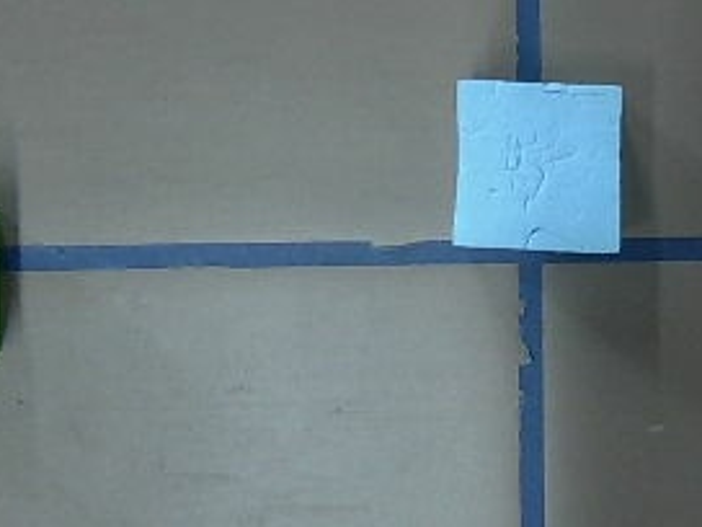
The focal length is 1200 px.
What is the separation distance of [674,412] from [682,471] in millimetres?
25

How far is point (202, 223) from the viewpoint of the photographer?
0.50 metres

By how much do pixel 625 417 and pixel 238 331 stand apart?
162mm

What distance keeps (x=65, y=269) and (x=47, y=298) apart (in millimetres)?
14

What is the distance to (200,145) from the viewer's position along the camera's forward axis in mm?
496

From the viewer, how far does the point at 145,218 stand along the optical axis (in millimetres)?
503

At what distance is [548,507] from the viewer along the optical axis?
49.3 cm

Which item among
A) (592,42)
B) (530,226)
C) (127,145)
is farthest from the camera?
(127,145)

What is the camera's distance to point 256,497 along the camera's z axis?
1.673 ft

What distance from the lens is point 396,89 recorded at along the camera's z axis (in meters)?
0.48

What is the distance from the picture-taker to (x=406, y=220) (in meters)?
0.49

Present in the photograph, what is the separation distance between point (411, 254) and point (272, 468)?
0.348ft

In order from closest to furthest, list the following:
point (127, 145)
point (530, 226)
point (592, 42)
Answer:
point (530, 226), point (592, 42), point (127, 145)

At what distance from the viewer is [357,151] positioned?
0.49 m

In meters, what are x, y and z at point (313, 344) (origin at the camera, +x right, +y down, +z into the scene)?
(-0.015, 0.033, 0.499)

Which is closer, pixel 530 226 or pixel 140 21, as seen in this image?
pixel 530 226

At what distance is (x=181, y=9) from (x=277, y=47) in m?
0.04

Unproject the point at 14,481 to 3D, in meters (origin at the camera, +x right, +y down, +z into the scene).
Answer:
(-0.137, 0.089, 0.524)

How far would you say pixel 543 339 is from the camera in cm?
48.5

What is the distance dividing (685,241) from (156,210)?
215 mm

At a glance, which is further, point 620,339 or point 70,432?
point 70,432

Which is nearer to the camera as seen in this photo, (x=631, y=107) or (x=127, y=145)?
(x=631, y=107)

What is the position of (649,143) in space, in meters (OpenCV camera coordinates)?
(0.119, -0.048, 0.470)
